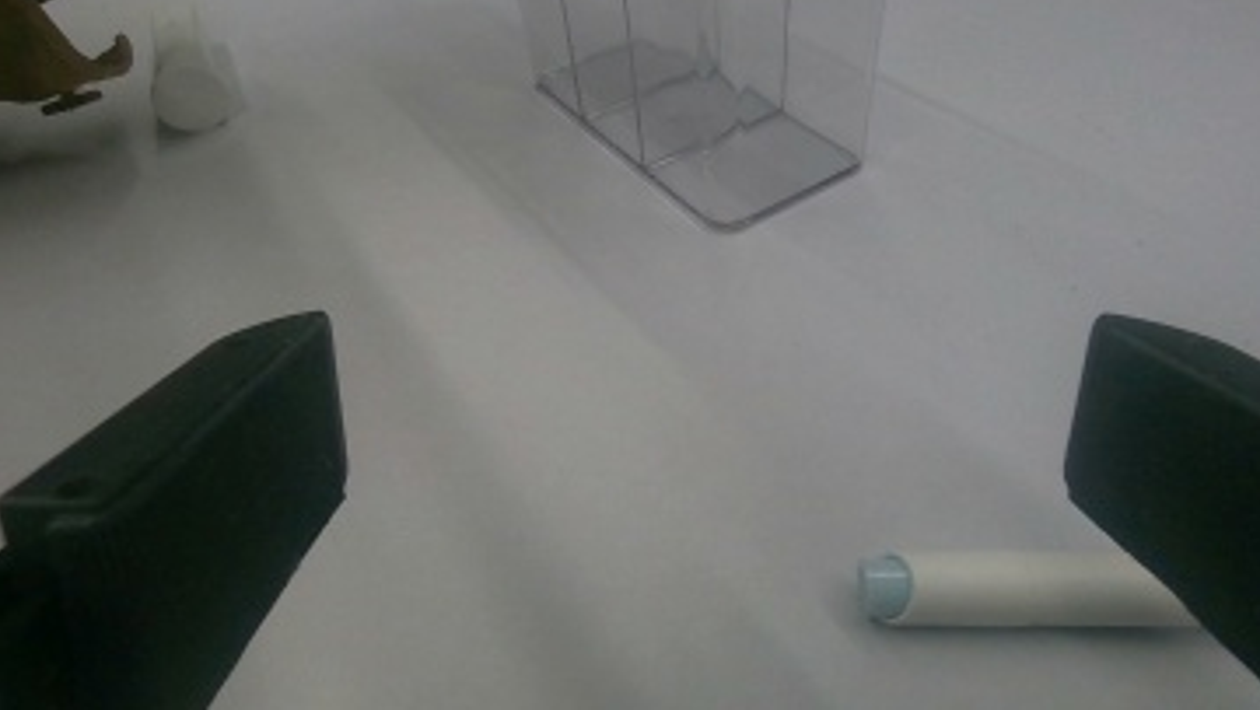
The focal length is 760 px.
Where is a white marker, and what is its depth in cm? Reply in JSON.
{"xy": [1002, 589], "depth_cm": 13.1}
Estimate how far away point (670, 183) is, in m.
0.236
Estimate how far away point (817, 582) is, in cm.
14.7
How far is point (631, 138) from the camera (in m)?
0.245
